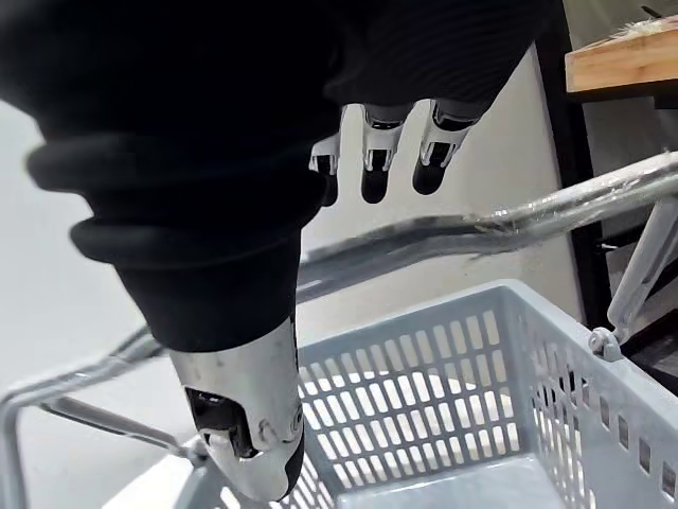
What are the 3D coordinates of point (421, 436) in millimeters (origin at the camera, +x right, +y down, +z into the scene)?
(88, 164, 308)

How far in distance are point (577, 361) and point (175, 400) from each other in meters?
0.614

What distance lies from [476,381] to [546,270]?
0.596 meters

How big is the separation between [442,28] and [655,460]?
0.695ft

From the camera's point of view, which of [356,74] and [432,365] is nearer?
[356,74]

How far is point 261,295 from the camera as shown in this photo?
7.1 centimetres

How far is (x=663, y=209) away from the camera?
0.337ft

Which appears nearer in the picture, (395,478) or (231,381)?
(231,381)

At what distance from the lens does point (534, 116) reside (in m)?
0.624

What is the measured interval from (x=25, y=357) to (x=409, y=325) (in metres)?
0.628

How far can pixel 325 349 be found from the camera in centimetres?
28.8

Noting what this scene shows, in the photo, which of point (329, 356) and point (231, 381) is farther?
point (329, 356)

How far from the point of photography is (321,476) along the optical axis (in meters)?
0.321

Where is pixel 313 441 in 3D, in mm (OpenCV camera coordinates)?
(-17, 172, 315)

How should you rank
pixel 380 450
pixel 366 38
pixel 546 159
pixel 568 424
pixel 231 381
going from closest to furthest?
pixel 366 38, pixel 231 381, pixel 568 424, pixel 380 450, pixel 546 159

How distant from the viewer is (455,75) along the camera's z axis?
0.224 feet

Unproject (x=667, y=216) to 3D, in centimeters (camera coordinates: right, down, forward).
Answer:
(11.1, -1.6, 10.3)

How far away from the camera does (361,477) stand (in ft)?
1.061

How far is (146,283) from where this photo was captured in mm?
64

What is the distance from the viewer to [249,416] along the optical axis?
8.6 cm

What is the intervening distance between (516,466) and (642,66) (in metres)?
0.582

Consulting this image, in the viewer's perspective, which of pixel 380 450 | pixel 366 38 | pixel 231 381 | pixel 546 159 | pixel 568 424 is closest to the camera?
pixel 366 38

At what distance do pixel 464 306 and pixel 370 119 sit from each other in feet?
0.669
